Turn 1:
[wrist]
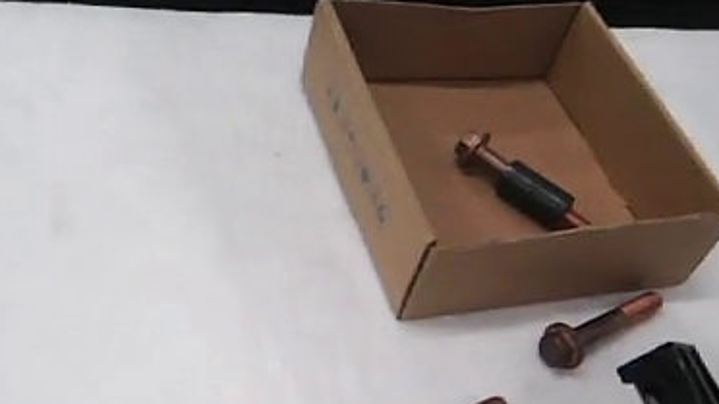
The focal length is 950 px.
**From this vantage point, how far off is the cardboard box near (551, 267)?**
404 millimeters.

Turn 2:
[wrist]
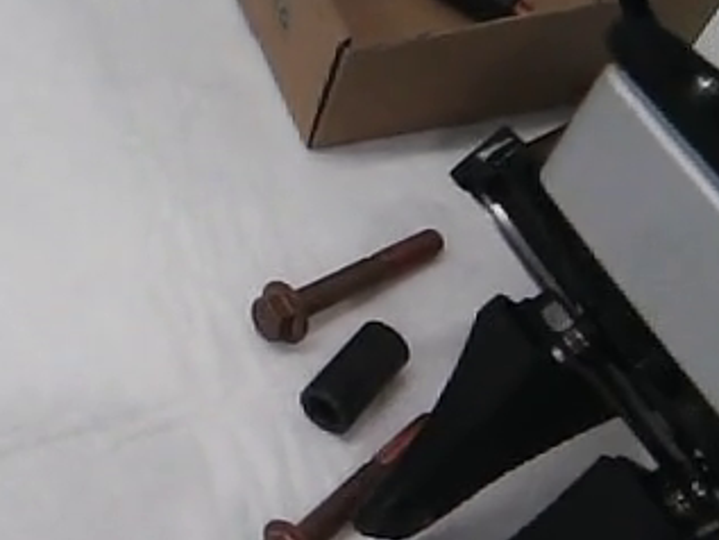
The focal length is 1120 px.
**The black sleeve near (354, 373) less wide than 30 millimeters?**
Yes.

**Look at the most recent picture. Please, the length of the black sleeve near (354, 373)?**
39 millimeters.

